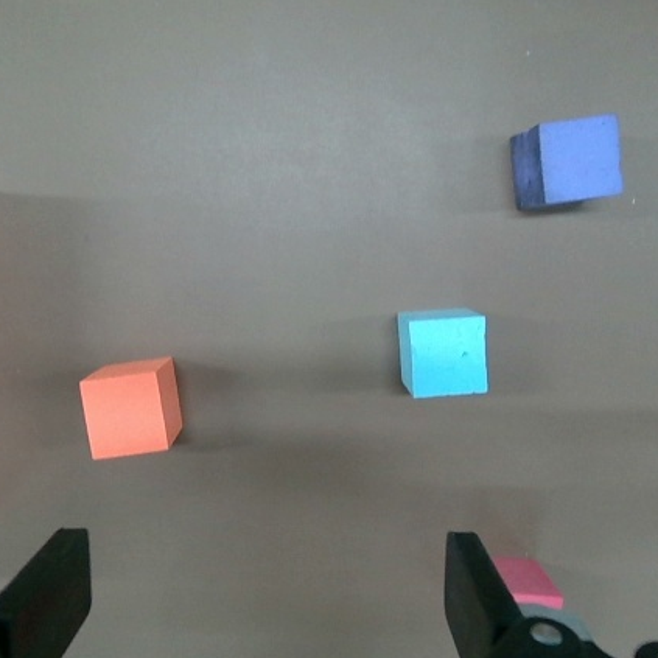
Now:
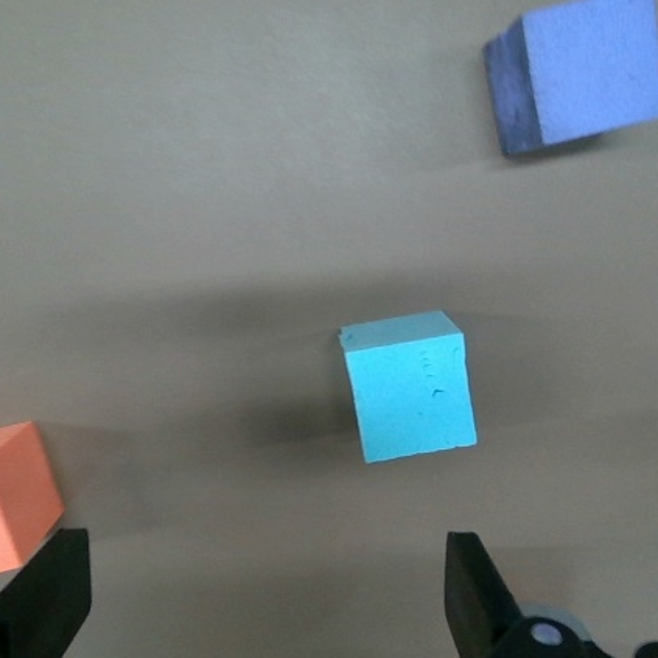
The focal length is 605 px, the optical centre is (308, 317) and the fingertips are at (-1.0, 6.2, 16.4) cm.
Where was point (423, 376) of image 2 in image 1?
[456, 342]
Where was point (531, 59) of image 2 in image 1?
[542, 151]
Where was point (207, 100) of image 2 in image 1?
[327, 151]
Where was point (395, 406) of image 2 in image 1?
[436, 360]
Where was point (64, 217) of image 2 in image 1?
[218, 215]
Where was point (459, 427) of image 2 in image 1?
[477, 379]
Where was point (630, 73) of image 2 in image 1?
[601, 166]
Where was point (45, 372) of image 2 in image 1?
[187, 322]
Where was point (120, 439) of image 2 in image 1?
[232, 376]
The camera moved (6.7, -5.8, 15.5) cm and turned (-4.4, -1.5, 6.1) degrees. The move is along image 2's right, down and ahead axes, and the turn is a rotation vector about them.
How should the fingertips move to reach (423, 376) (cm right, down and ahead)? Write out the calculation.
In image 1: (456, 342)
Lens distortion: small
Without the rotation = (456, 342) rotated by (4.4, 1.5, -6.1) degrees = (472, 279)
Parallax in y = 279 - 376 = -97 px
Pixels from centre = 279 - 317 = -38 px
Depth = (focal length * move down - pixels from centre * move ahead) / parallax = (605 * (-5.8) - (-38) * 15.5) / (-97) = (-3509 - (-589)) / (-97) = -2920 / (-97) = 30.1 cm
Right of the camera = (x - centre x) * depth / focal length = (423 - 308) * 30.1 / 605 = 5.7 cm
Down from the camera = (y - centre y) * depth / focal length = (376 - 317) * 30.1 / 605 = 2.9 cm
From the fingertips = (right, down, depth) - fingertips = (5.7, 2.9, 30.1) - (-1.0, 6.2, 16.4) = (6.7, -3.3, 13.7) cm
Would the fingertips close on that exact spot? no
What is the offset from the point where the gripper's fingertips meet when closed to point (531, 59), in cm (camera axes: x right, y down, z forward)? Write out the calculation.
In image 1: (542, 151)
Lens distortion: small, but the parallax is too slight for a reliable depth
Depth: about 27.0 cm
Right of the camera: about 10.1 cm
Down from the camera: about -11.6 cm
From the fingertips = (right, down, depth) - fingertips = (10.1, -11.6, 27.0) - (-1.0, 6.2, 16.4) = (11.1, -17.8, 10.6) cm
Would the fingertips close on that exact spot? no
